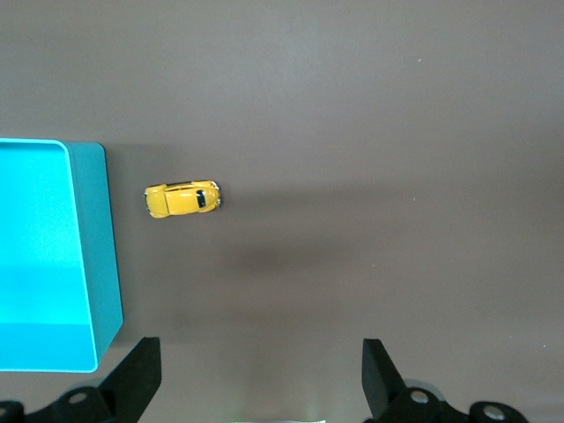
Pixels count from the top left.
Edge to edge, the car spans 0.045 meters.
A ruler laid along the car would read about 0.106 meters.
